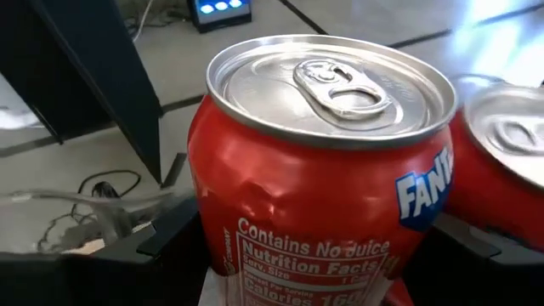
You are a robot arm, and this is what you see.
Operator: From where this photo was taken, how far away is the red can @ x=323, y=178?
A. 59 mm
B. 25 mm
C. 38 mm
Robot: A.
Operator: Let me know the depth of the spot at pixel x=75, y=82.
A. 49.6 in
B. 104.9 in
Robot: A.
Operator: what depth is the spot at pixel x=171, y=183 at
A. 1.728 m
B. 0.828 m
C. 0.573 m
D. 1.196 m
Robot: D.
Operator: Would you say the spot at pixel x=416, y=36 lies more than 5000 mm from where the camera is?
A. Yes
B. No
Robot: B.
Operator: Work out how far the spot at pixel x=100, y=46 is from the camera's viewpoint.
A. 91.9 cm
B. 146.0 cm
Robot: A.
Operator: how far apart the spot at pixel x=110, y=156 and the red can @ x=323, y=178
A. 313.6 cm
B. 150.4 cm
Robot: B.
